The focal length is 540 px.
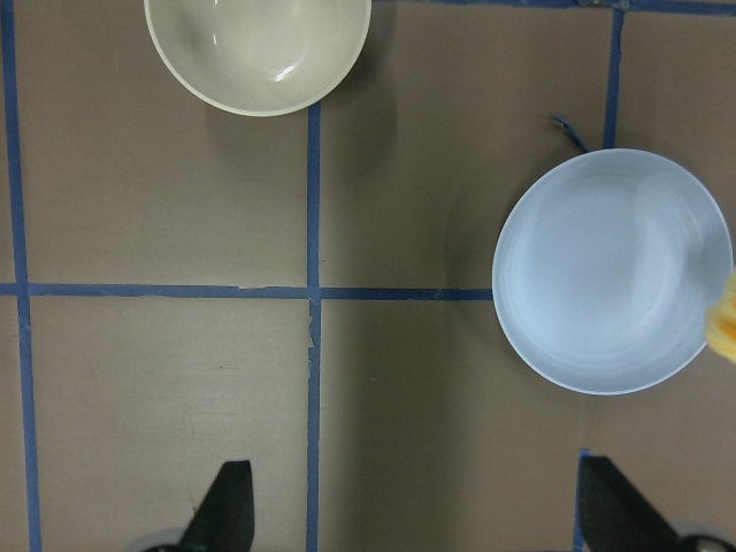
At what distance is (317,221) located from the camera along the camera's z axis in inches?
17.13

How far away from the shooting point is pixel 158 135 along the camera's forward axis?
1.370 ft

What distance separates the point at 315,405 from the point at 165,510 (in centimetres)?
16.3

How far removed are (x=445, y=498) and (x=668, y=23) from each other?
0.435 m

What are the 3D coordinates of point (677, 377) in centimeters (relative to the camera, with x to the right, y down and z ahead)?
(26.8, 9.2, 47.9)

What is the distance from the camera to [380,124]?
1.392 ft

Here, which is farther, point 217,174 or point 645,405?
point 645,405

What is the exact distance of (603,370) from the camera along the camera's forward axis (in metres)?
0.448

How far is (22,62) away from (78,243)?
0.460ft

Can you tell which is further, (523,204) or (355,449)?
(355,449)

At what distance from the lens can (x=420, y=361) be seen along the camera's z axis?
0.457 m

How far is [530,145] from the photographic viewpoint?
433 millimetres

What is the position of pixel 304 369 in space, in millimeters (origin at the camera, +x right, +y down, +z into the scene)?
(-61, 80, 452)

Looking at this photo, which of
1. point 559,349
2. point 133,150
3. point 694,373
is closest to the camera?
point 133,150

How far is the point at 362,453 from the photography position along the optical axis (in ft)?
1.532

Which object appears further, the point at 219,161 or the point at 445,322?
the point at 445,322

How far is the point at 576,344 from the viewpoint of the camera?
0.451 meters

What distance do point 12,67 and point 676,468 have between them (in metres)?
0.654

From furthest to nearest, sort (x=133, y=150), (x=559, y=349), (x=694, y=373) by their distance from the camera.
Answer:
(x=694, y=373)
(x=559, y=349)
(x=133, y=150)

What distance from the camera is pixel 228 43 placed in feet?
1.318

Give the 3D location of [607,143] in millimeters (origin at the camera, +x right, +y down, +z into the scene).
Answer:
(186, -106, 435)

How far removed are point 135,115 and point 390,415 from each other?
0.318 m

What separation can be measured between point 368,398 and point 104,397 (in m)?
0.221
